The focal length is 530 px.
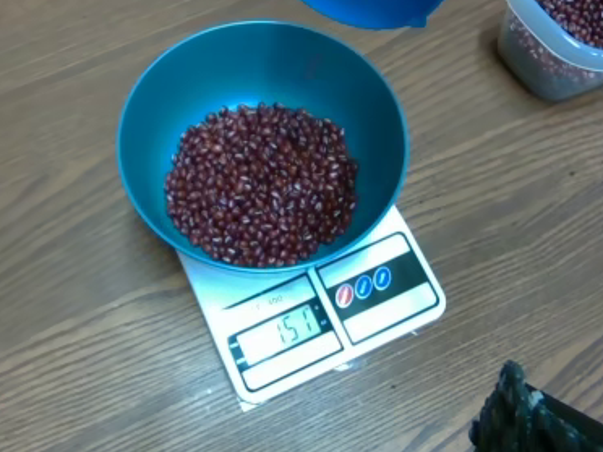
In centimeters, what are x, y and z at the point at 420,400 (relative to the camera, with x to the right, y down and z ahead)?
(7.6, 11.3, 35.3)

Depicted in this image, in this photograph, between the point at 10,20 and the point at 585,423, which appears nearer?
the point at 585,423

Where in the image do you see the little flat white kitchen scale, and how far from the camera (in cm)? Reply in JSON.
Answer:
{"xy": [388, 295], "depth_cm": 36.0}

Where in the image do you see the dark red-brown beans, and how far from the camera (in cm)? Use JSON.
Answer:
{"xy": [263, 182], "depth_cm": 33.7}

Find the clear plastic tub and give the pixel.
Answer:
[526, 68]

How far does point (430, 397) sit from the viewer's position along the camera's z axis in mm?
355

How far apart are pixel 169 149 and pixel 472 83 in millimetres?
264

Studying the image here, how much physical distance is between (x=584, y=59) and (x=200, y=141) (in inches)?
10.71

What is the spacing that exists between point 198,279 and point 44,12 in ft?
0.992

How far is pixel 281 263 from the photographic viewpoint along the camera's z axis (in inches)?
12.97

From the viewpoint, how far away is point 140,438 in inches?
12.81

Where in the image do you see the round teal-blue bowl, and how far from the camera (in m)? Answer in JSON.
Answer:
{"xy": [145, 135], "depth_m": 0.322}

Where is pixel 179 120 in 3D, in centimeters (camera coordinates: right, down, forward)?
(-8.4, -7.2, 35.2)

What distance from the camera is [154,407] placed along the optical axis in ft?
1.094

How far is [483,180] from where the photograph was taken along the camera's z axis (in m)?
0.422

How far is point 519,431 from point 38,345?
0.333m

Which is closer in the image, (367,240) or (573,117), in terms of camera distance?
(367,240)

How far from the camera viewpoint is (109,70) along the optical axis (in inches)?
17.03

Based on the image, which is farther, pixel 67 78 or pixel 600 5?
pixel 600 5

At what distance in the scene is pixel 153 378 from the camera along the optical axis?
341 mm

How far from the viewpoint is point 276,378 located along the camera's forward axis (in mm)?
335
